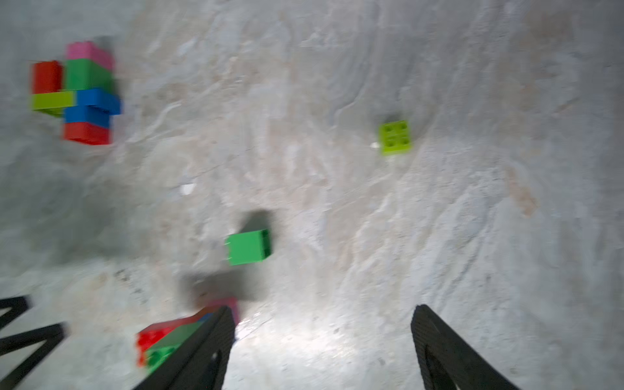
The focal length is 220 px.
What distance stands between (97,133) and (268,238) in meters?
0.259

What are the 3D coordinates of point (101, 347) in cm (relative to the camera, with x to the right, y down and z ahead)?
(-27.9, 18.6, 28.2)

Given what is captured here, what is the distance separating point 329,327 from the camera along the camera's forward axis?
26.1cm

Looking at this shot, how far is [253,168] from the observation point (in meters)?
0.280

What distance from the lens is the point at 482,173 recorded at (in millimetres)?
257

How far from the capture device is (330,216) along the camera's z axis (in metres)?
0.269

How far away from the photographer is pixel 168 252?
28.3 cm

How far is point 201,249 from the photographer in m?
0.279

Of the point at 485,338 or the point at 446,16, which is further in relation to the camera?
the point at 446,16

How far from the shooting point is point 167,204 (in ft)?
0.940

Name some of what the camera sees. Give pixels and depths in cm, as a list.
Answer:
- lone lime brick (395, 137): 25.0 cm

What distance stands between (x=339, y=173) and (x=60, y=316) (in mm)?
407

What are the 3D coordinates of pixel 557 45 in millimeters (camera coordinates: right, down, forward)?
(283, -162, 258)

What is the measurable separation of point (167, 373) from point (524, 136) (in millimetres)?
359

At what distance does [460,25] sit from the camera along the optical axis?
0.881 ft

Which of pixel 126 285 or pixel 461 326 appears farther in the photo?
pixel 126 285

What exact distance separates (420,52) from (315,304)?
12.39 inches
